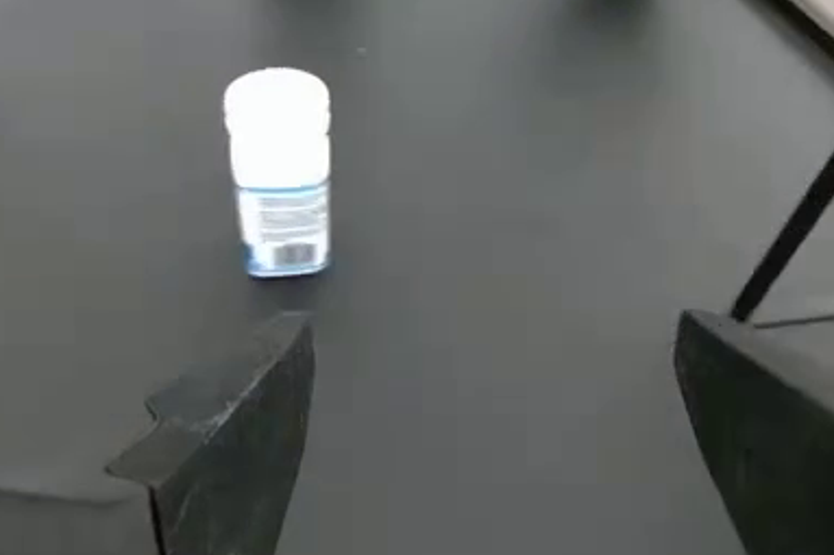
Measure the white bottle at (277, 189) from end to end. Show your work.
Actual size ≈ 9.1 cm
Edges: (277, 68), (277, 275)
Apparent size = 275 - 68 = 207 px
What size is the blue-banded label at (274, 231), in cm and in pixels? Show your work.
Actual size ≈ 3.6 cm
Edges: (242, 233), (327, 228)
Apparent size = sqrt((327 - 242)^2 + (233 - 228)^2) = 85 px
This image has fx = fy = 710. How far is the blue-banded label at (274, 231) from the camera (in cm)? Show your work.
Depth = focal length * actual size / apparent size = 710 * 3.6 / 85 = 30.1 cm
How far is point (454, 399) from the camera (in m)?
0.288
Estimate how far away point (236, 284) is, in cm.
31.9
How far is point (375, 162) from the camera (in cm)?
38.8
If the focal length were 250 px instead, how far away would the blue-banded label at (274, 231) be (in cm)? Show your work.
Depth = focal length * actual size / apparent size = 250 * 3.6 / 85 = 10.6 cm
